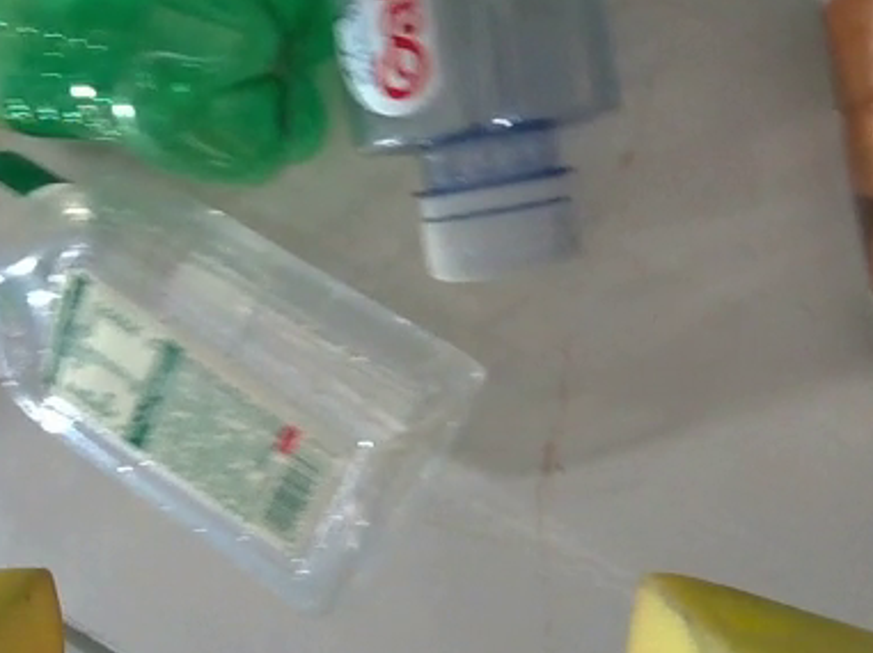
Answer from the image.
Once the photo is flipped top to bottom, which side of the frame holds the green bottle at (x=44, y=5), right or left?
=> left
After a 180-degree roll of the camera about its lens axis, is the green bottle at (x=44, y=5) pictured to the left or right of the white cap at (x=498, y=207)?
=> right
